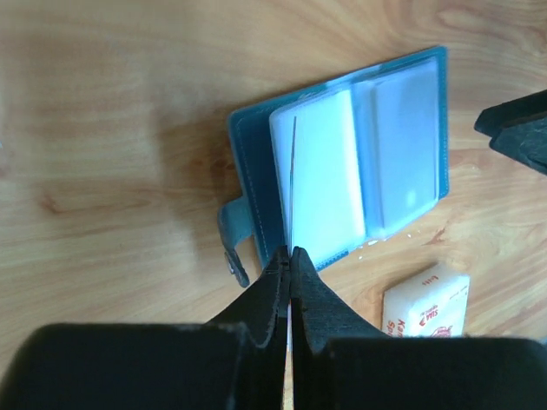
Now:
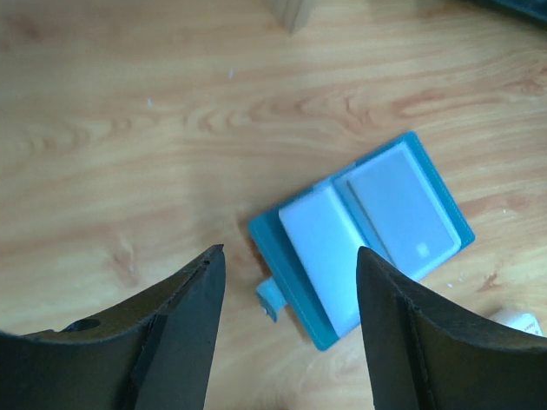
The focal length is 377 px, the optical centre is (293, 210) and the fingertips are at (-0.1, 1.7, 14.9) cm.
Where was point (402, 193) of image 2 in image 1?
[417, 125]
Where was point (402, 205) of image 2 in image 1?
[412, 140]
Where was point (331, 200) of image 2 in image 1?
[342, 110]
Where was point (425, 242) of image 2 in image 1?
[415, 189]
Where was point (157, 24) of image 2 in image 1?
out of view
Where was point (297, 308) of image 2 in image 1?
[261, 242]
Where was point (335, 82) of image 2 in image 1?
out of view
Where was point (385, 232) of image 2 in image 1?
[386, 169]
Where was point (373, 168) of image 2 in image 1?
[403, 83]
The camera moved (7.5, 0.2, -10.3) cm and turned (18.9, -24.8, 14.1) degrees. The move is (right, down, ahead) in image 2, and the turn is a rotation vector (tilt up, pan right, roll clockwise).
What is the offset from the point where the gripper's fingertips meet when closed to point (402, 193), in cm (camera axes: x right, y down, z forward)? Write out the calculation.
In image 1: (417, 125)
Lens distortion: small
Without the rotation = (417, 125) rotated by (-18.9, 24.8, -14.1) degrees = (616, 188)
Shift in x = 616 - 402 = 214 px
Pixels from centre = 616 - 293 = 323 px
Depth = (focal length × move right - pixels from centre × move ahead) / shift = (377 × 7.5 - 323 × (-10.3)) / 214 = (2827.5 - (-3326.9)) / 214 = 6154.4 / 214 = 28.8 cm
Right of the camera = (x - centre x) × depth / focal length = (402 - 293) × 28.8 / 377 = 8.3 cm
Down from the camera = (y - centre y) × depth / focal length = (193 - 210) × 28.8 / 377 = -1.3 cm
From the fingertips = (right, down, depth) - fingertips = (8.3, -1.3, 28.8) - (-0.1, 1.7, 14.9) = (8.4, -3.0, 13.9) cm
Between the fingers? no
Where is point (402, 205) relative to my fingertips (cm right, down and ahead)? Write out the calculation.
In image 1: (412, 140)
Lens distortion: small
Without the rotation = (412, 140) rotated by (-18.9, 24.8, -14.1) degrees = (617, 207)
Shift in x = 617 - 402 = 215 px
Pixels from centre = 617 - 293 = 324 px
Depth = (focal length × move right - pixels from centre × move ahead) / shift = (377 × 7.5 - 324 × (-10.3)) / 215 = (2827.5 - (-3337.2)) / 215 = 6164.7 / 215 = 28.7 cm
Right of the camera = (x - centre x) × depth / focal length = (402 - 293) × 28.7 / 377 = 8.3 cm
Down from the camera = (y - centre y) × depth / focal length = (205 - 210) × 28.7 / 377 = -0.4 cm
From the fingertips = (right, down, depth) - fingertips = (8.3, -0.4, 28.7) - (-0.1, 1.7, 14.9) = (8.4, -2.1, 13.8) cm
Between the fingers? no
